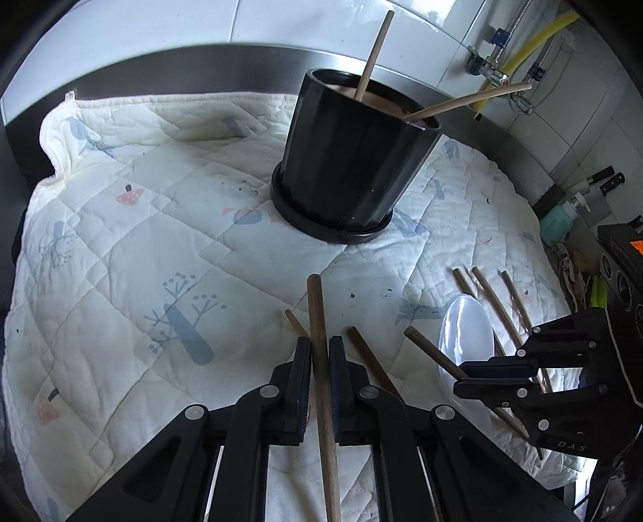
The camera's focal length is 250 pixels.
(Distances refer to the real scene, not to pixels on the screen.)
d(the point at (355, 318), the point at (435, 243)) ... 0.13 meters.
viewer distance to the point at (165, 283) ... 0.14 meters.
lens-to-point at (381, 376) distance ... 0.15 meters.
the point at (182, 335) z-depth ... 0.13 meters.
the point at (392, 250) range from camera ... 0.21 meters.
